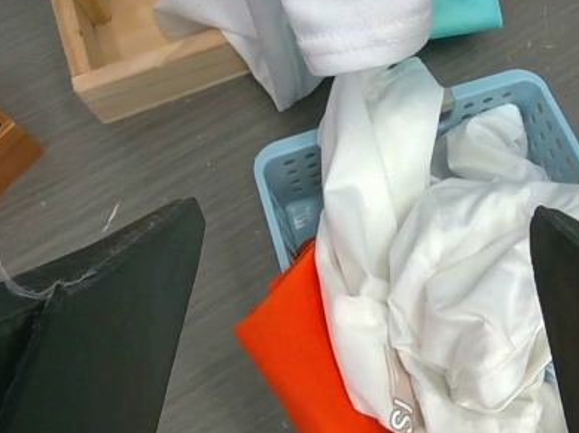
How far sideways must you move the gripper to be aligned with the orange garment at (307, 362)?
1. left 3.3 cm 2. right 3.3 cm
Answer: 1
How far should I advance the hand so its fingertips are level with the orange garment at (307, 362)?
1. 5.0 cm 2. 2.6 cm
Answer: 2
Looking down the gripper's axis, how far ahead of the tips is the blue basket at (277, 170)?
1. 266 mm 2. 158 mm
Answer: 2
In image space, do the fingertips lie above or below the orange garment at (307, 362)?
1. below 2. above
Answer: 2
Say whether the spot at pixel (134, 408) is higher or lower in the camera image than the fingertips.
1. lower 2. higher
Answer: 1
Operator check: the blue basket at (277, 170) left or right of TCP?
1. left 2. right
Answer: 1
